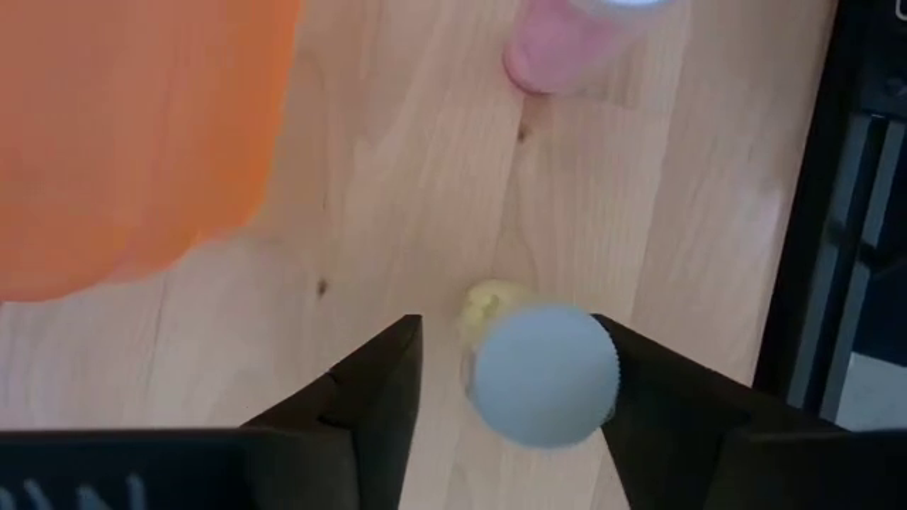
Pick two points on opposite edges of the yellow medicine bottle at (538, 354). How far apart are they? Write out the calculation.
Physical size ≈ 2.7 cm
Edge pixels: (506, 438), (559, 302)
Size in pixels = sqrt((559 - 506)^2 + (438 - 302)^2) = 146 px
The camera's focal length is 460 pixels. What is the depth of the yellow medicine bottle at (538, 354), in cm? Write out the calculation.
Depth = focal length * physical size / size in pixels = 460 * 2.7 / 146 = 8.5 cm
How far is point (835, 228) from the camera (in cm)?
14.8
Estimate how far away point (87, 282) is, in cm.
13.1
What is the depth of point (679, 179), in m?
0.15
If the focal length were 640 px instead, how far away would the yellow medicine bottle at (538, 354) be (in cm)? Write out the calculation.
Depth = focal length * physical size / size in pixels = 640 * 2.7 / 146 = 11.8 cm
